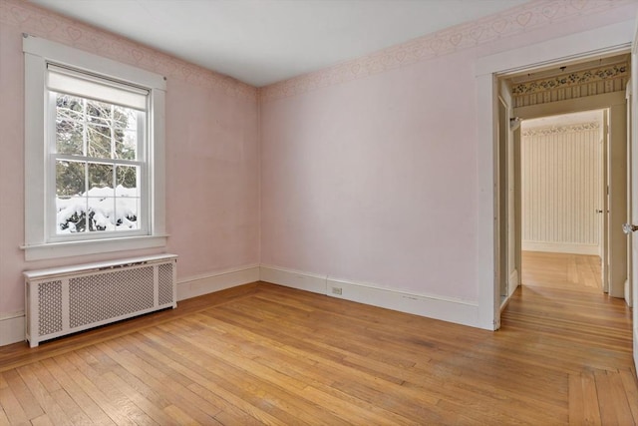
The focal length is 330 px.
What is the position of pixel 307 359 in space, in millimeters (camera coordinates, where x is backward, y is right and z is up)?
(-2494, -86, -1097)

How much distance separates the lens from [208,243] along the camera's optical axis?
4.36 meters

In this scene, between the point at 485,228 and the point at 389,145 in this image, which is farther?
the point at 389,145

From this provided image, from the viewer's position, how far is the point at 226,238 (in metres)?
4.57

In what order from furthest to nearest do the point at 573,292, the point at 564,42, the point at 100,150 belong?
the point at 573,292
the point at 100,150
the point at 564,42

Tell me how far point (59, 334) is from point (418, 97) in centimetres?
401

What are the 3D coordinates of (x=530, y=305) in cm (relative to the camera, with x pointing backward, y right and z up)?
(-371, 236, -103)

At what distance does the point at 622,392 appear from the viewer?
2018 mm

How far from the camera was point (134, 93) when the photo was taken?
143 inches

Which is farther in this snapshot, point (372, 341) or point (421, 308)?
point (421, 308)

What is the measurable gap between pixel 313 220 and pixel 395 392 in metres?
2.64

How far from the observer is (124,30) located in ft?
10.8

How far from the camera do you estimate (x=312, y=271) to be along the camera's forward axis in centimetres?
444

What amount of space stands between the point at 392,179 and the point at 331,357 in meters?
2.00

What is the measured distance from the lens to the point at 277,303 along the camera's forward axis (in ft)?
12.7

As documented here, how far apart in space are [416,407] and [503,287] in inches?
104

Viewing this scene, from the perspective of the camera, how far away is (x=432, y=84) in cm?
338

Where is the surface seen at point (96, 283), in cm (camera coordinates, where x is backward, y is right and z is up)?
(-311, -208, -66)

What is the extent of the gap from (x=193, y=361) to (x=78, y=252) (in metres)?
1.69

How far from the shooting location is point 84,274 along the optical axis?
3002 mm

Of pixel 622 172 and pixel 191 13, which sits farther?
pixel 622 172

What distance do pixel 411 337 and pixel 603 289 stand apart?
306cm

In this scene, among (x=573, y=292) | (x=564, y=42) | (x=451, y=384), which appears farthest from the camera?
(x=573, y=292)
